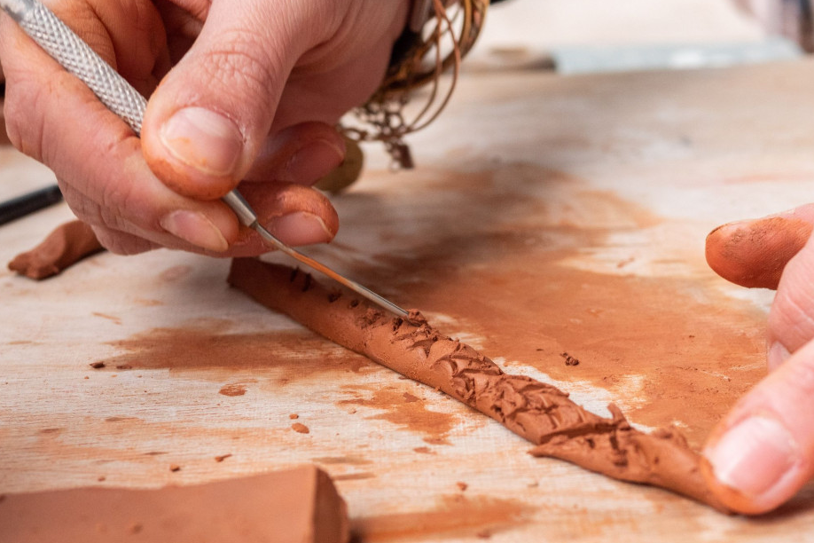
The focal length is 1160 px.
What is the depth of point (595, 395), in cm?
20.3
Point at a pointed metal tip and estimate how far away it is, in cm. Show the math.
Location: (329, 271)
Edges: (250, 224), (407, 316)
Span in pixels = sqrt((407 - 250)**2 + (316 - 224)**2) = 182 px
True span ~ 3.5 cm
Depth = focal length * true span / span in pixels = 1160 * 3.5 / 182 = 22.3 cm
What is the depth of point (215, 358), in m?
0.219
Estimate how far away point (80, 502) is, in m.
0.171
